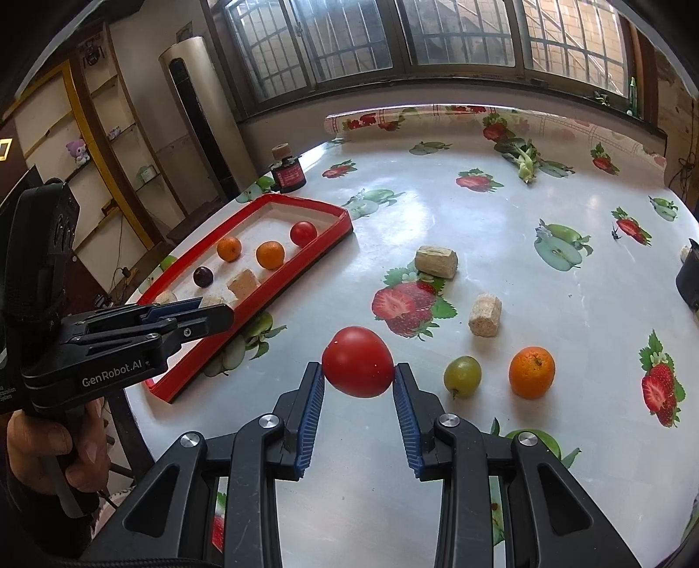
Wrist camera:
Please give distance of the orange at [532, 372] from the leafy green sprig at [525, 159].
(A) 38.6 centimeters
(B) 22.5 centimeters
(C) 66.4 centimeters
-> A
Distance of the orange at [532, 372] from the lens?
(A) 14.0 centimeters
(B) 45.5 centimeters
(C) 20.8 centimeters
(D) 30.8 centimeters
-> A
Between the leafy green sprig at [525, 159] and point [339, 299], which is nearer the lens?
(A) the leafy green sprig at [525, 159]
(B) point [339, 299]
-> B
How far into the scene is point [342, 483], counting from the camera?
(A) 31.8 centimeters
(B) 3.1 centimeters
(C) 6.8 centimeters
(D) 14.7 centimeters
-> D
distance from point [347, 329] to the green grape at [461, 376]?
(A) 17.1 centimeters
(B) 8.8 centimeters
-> B
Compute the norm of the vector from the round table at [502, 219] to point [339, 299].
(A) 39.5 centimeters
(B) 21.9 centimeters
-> B
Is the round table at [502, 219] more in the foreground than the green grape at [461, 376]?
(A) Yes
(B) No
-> B
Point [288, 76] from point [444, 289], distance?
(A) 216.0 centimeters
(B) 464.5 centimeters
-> A
